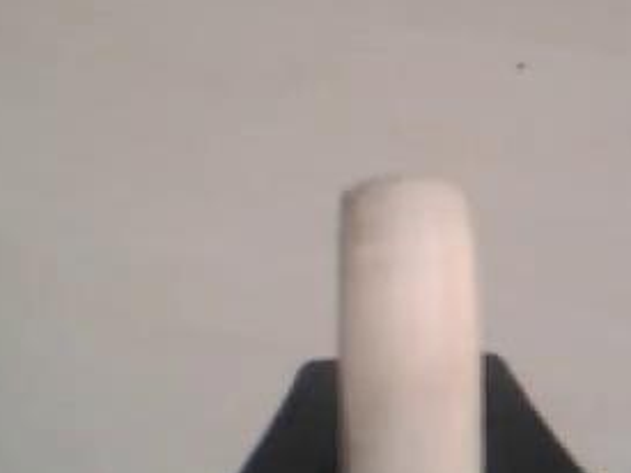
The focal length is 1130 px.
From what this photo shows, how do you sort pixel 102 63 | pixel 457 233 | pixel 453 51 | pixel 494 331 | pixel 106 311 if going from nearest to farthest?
pixel 457 233 < pixel 494 331 < pixel 106 311 < pixel 453 51 < pixel 102 63

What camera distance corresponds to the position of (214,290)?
409mm

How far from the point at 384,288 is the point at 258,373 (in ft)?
0.977

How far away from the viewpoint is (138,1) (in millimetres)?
518

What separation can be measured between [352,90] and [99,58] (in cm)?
12.1

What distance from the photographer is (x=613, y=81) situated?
1.381 ft

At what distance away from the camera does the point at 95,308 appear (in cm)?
41.7

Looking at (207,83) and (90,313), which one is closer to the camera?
(90,313)

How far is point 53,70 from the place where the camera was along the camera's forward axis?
503mm

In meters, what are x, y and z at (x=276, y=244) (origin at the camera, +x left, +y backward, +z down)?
(0.014, -0.414, 0.003)

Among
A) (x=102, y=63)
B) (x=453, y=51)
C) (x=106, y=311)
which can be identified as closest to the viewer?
(x=106, y=311)

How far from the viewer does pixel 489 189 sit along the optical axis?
405 millimetres

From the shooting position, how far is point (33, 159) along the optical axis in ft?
1.545

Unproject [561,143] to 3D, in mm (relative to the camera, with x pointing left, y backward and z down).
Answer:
(-90, -410, -34)

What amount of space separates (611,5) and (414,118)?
0.094 metres

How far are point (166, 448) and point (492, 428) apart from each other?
28.1 centimetres

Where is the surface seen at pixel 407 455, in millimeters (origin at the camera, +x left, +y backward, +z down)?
(-7, -88, 17)

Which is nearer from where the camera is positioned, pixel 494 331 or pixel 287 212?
pixel 494 331

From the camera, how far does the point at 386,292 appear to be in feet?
0.294

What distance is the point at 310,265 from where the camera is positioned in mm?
405

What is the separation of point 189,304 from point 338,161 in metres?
0.078

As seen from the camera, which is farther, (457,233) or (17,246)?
(17,246)

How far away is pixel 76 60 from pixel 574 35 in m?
0.217
